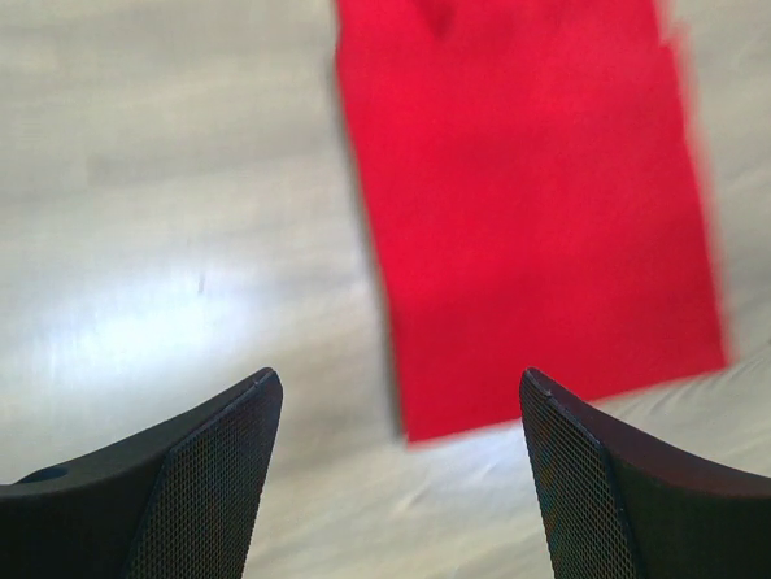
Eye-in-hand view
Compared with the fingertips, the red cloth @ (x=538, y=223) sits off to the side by 3.0 inches right.
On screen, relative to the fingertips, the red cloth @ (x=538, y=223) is higher.
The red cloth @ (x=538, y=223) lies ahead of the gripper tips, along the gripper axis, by 5.8 inches.
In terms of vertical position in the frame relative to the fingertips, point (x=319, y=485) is further down.
